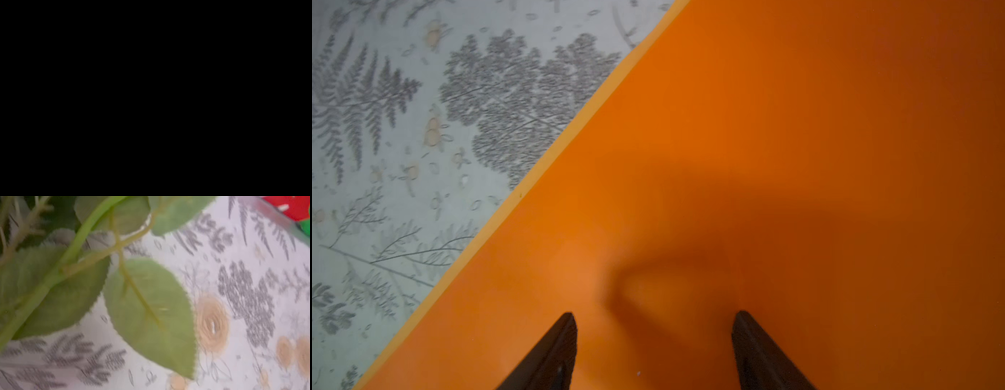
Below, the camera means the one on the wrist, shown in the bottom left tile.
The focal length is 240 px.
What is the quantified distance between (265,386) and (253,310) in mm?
63

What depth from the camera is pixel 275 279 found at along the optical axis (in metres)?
0.28

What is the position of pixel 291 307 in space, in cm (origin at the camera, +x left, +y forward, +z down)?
(-12.7, 28.9, 1.7)

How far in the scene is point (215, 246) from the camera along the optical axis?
0.22m

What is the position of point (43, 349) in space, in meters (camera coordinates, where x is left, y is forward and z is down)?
(0.053, 0.103, 0.025)

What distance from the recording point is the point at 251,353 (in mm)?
228

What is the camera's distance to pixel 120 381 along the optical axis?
131 millimetres

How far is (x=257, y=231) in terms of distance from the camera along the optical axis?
266 mm

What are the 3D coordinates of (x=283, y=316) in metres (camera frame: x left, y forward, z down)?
(-0.117, 0.276, 0.025)

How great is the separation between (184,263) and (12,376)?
13.7cm

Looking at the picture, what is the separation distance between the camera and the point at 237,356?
0.21 meters

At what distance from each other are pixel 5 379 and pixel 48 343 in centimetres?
2.6

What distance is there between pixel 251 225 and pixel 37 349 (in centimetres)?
22.2

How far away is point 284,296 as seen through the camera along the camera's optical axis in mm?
282

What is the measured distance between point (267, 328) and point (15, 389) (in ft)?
0.74

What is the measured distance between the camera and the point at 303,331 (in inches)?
11.76

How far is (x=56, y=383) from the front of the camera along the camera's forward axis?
0.342 ft

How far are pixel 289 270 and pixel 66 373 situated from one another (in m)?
0.26
